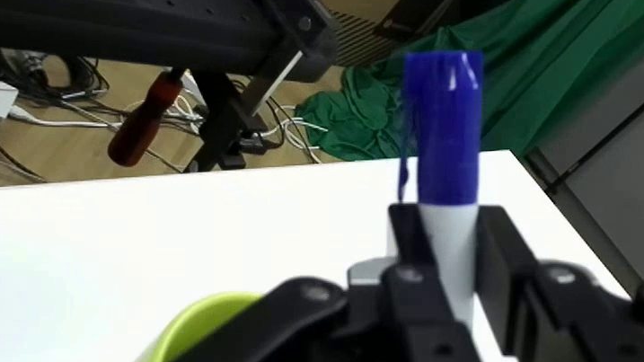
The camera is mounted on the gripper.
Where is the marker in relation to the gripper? The marker is held between the gripper's black fingers.
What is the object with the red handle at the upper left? It looks like a screwdriver.
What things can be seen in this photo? A marker held in a black gripper, a white table, a yellow-green cup, a red-handled tool, cables and green cloth.
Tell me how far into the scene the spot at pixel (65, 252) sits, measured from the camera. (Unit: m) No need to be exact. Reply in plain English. From where the picture was taken, the spot at pixel (65, 252) is about 0.3m away.
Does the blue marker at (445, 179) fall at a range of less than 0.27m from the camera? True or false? True
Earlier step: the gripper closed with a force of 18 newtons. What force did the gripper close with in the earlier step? 18 newtons
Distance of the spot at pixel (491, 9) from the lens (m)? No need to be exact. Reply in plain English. The spot at pixel (491, 9) appears at a camera distance of 2.6m.
